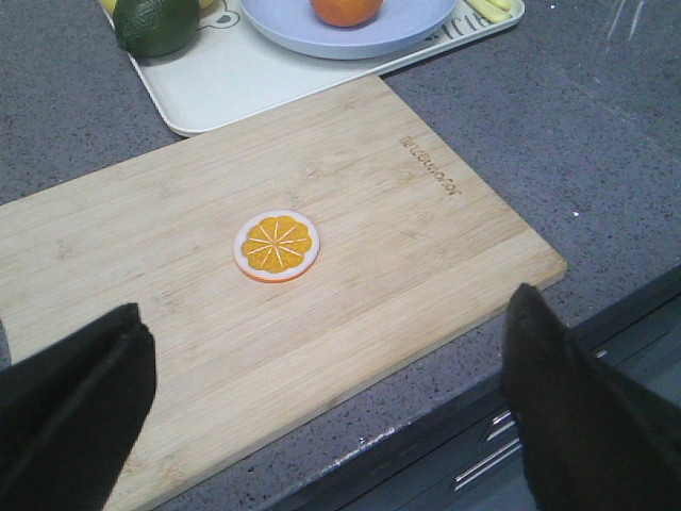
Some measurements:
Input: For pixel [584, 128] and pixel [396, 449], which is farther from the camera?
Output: Pixel [584, 128].
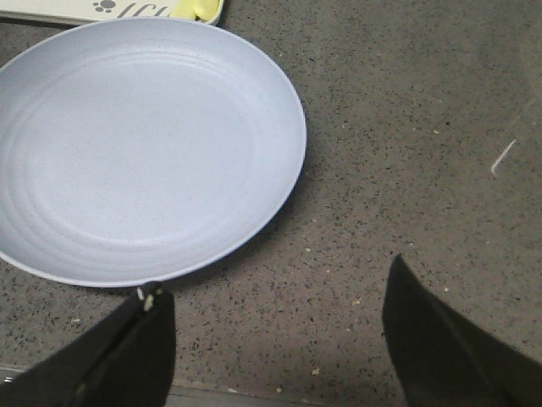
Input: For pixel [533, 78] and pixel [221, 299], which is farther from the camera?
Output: Pixel [533, 78].
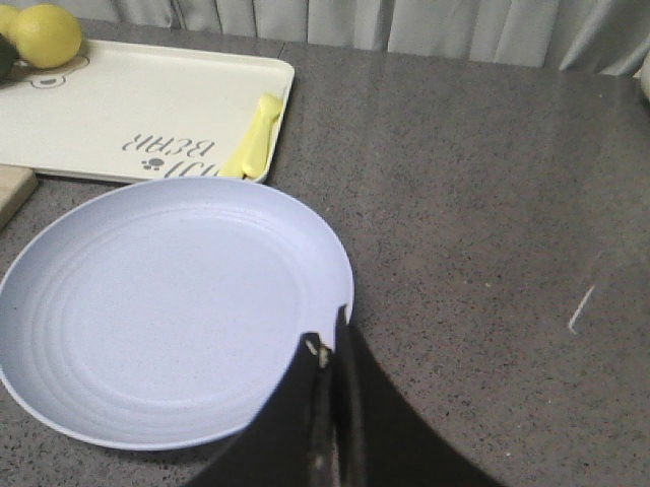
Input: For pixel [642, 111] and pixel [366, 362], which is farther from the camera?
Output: Pixel [642, 111].
